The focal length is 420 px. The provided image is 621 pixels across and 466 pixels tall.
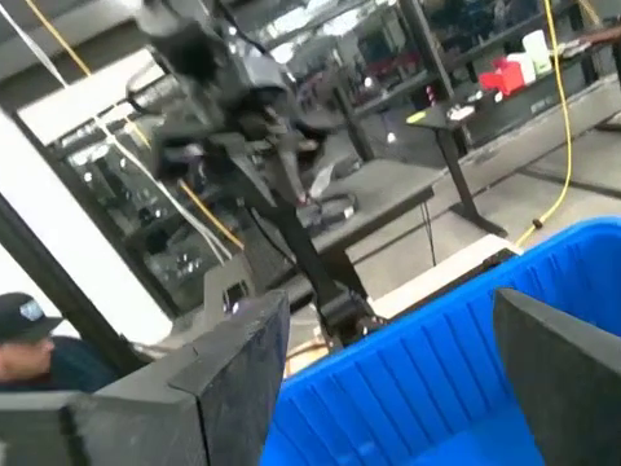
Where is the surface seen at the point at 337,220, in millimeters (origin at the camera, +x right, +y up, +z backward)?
(75, 34, -1139)

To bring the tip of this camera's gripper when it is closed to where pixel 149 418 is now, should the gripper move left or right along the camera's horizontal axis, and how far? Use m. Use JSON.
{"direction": "left", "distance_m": 0.040}

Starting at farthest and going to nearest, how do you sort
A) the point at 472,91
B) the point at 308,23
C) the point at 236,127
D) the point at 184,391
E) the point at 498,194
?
1. the point at 308,23
2. the point at 498,194
3. the point at 472,91
4. the point at 236,127
5. the point at 184,391

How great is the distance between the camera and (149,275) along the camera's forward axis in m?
3.898

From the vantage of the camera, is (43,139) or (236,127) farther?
(43,139)

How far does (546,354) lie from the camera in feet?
0.249

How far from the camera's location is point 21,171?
10.619ft

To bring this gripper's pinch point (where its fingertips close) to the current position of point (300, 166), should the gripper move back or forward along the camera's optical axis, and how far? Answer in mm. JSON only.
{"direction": "forward", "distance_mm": 343}

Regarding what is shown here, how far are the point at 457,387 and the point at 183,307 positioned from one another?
375.6 cm

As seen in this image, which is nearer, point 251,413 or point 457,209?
point 251,413

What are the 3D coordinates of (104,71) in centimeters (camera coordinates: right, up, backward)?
(-154.3, 121.6, -331.9)

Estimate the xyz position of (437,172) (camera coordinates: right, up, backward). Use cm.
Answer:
(35.5, 16.8, -113.3)

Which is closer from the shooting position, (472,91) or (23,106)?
(472,91)

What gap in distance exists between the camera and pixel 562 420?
0.235 ft

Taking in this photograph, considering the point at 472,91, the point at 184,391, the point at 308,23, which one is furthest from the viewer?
the point at 308,23

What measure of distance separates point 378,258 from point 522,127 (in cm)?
215.7

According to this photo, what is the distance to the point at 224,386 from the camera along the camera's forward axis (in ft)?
0.223

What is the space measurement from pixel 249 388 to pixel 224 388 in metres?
0.011

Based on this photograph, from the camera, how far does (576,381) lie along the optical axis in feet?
0.221

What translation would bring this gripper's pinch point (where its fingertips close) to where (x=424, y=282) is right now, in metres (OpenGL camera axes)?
(0.237, -0.094, -0.816)

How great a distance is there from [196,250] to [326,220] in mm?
2970

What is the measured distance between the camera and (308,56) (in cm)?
365.2

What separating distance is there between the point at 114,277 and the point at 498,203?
3.108 m

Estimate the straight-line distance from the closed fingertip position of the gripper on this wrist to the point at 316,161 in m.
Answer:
0.381

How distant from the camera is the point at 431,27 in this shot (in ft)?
11.953

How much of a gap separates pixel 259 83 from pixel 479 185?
128.46 inches

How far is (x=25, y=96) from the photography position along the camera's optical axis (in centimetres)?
330.0
